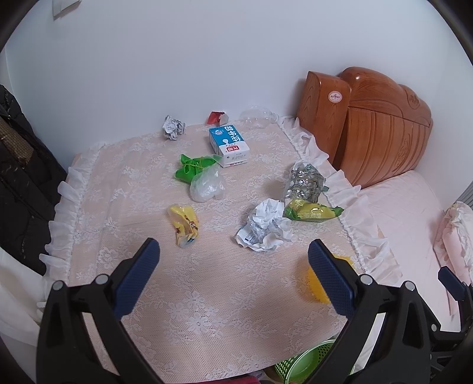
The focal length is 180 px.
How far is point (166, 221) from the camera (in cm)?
31.8
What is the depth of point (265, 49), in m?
0.368
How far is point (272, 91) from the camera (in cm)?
48.2
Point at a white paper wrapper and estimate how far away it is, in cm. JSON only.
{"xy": [266, 229], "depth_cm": 28.7}
